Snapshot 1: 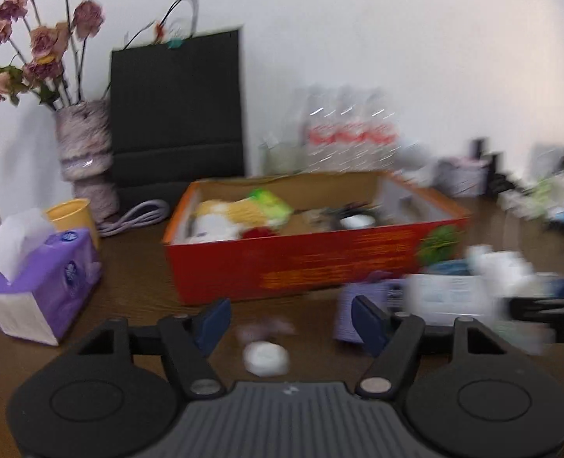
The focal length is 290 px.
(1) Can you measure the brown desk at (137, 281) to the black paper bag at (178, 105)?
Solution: About 29.4 centimetres.
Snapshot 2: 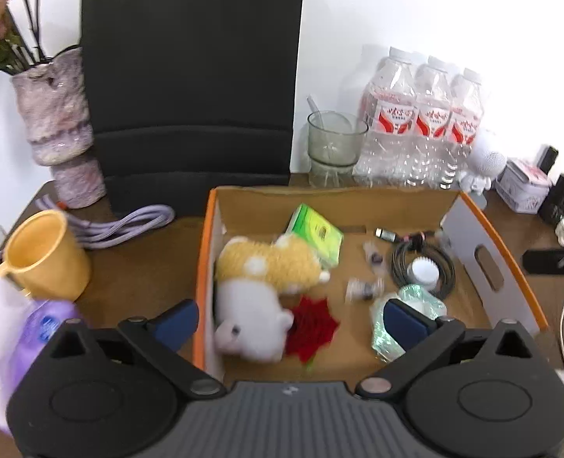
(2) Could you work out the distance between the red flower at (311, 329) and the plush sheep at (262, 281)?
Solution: About 5.9 centimetres.
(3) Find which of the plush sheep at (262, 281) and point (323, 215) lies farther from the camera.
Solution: Point (323, 215).
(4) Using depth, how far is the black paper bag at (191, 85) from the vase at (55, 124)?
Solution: About 19.7 centimetres.
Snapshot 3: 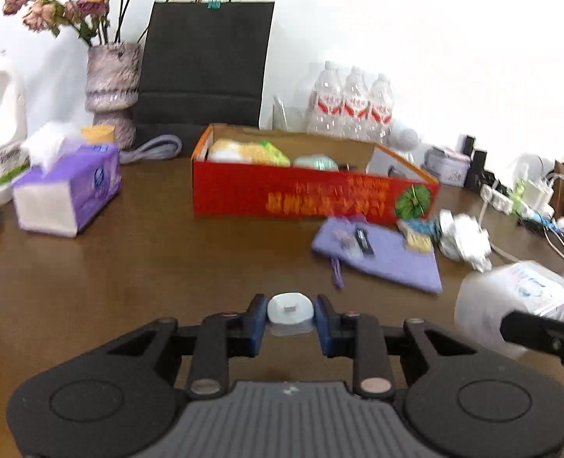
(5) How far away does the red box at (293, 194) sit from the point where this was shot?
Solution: About 33.4 centimetres.
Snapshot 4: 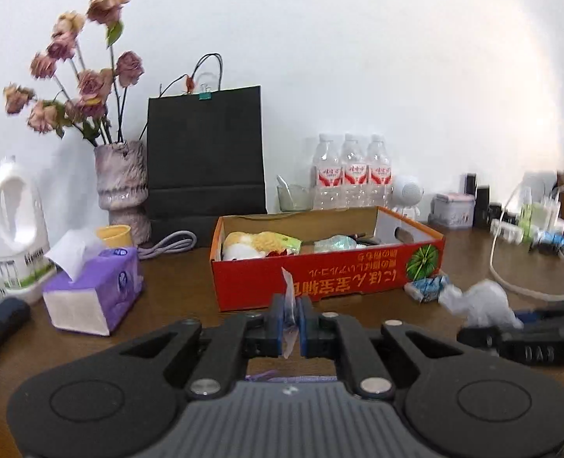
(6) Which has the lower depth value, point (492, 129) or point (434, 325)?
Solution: Point (434, 325).
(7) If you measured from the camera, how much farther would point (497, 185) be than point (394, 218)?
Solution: About 19.1 centimetres.
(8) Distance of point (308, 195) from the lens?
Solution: About 67.3 centimetres.
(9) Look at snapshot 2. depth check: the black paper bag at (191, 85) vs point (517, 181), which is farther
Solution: Point (517, 181).
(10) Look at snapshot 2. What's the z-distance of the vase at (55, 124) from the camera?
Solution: About 27.3 centimetres.
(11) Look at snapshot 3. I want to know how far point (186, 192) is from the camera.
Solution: About 39.2 centimetres.
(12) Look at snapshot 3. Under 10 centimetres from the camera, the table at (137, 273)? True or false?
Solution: False.
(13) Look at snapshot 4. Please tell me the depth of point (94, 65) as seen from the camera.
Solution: About 57.6 centimetres.
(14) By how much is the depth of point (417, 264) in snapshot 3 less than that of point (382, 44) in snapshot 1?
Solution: 21.1 centimetres.
